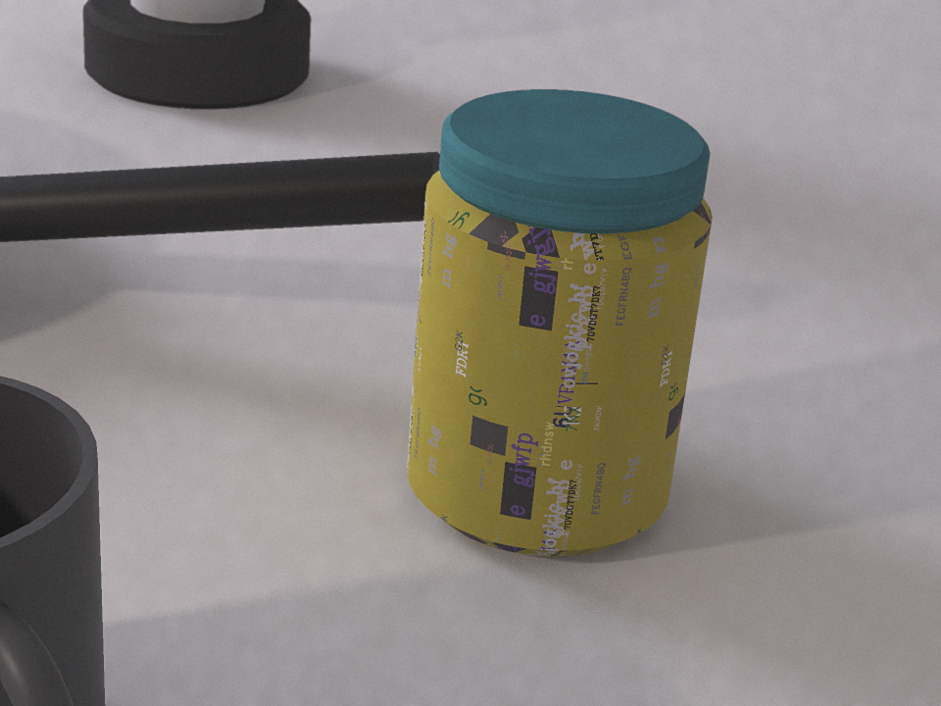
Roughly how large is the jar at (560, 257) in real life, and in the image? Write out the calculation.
True span ≈ 13.0 cm
Opposite edges: (515, 552), (586, 92)
Span in pixels = √((586 − 515)² + (552 − 92)²) = 465 px
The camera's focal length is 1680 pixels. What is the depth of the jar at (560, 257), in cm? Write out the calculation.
Distance = focal length × true span / span in pixels = 1680 × 13.0 / 465 = 47.0 cm
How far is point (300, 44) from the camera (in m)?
0.791
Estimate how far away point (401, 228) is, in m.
0.668
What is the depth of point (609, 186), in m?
0.418
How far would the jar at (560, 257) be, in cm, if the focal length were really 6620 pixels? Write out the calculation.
Distance = focal length × true span / span in pixels = 6620 × 13.0 / 465 = 185.1 cm
